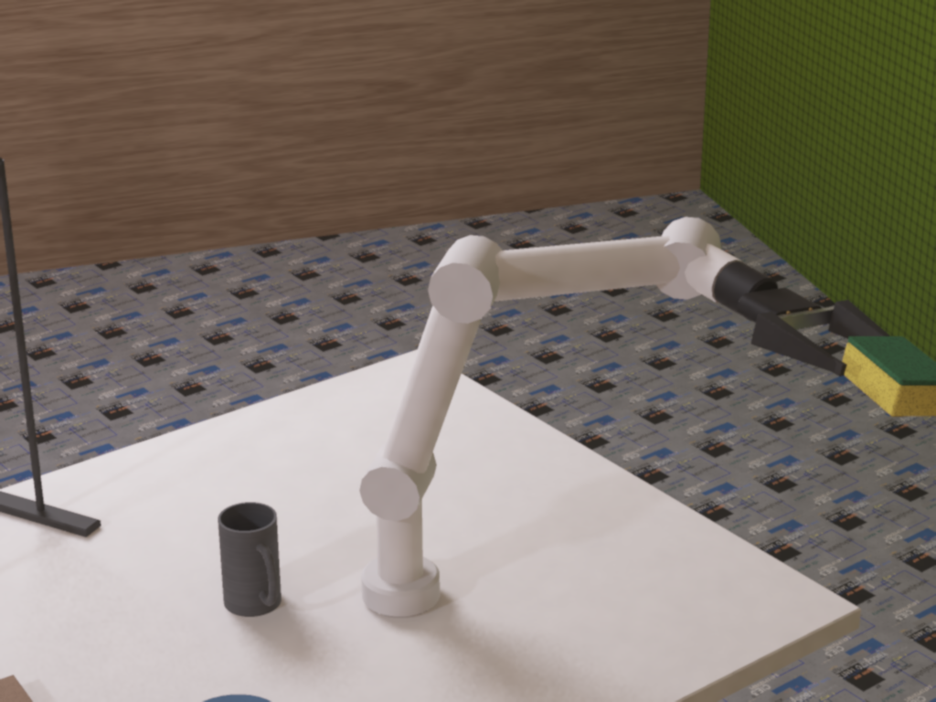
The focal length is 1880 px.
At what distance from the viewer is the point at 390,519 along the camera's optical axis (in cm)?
208.1

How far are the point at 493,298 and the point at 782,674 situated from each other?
74.70 inches

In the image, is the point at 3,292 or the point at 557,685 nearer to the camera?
the point at 557,685

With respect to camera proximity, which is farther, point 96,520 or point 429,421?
point 96,520

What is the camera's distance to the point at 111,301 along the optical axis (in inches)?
203.11

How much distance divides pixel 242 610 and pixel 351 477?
0.331m

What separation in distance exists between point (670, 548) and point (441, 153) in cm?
343.1

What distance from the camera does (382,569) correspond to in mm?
2132

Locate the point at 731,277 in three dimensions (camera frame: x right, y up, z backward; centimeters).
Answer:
(28.3, 7.9, -201.9)

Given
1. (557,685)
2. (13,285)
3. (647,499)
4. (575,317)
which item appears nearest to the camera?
(557,685)

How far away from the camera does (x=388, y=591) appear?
6.951ft

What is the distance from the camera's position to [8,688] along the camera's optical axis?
6.490 ft

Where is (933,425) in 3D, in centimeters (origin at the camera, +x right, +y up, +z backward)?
(111.7, -17.9, -451.1)

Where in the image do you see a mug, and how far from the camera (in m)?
(249,558), 2.100 m

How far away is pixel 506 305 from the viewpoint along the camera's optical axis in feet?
16.824

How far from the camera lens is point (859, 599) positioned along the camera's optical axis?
3.845 meters

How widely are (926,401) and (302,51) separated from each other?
12.139 ft

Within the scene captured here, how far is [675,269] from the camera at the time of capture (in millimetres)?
2064
